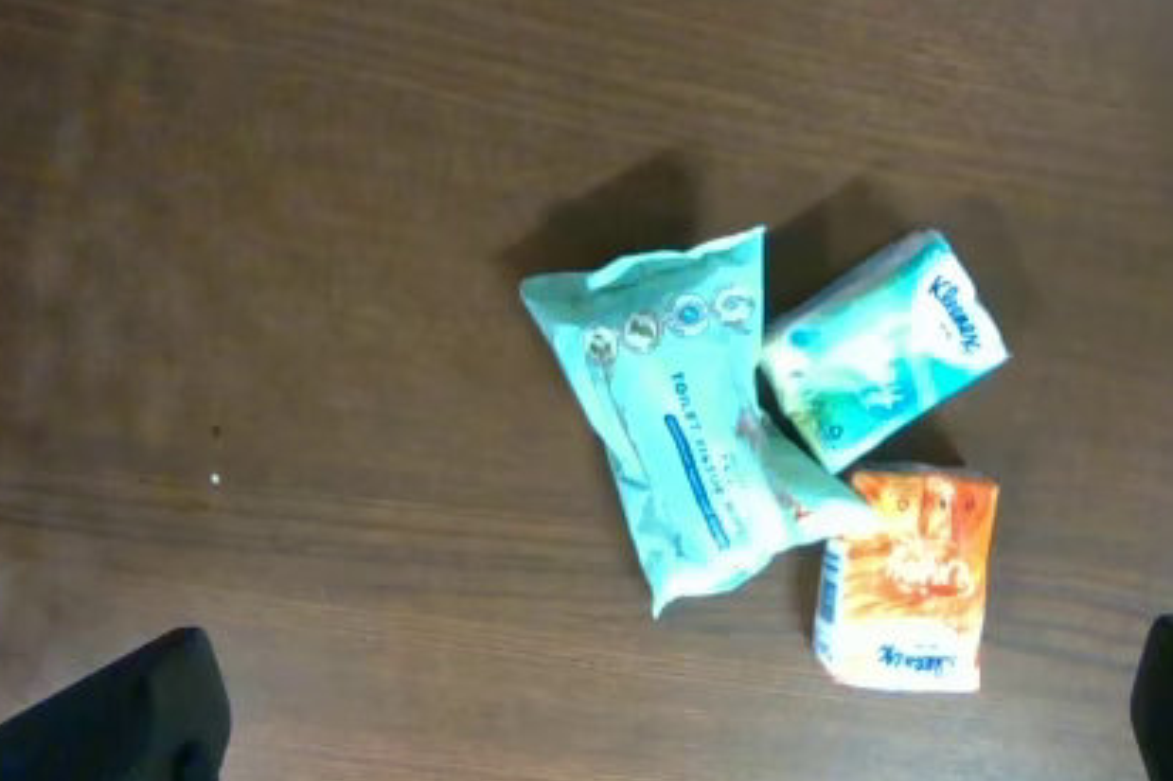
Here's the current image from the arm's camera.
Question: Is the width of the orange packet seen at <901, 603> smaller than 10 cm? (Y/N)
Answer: Y

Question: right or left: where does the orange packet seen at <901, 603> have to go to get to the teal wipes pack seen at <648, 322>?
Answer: left

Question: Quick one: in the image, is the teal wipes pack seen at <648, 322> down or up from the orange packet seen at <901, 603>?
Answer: up

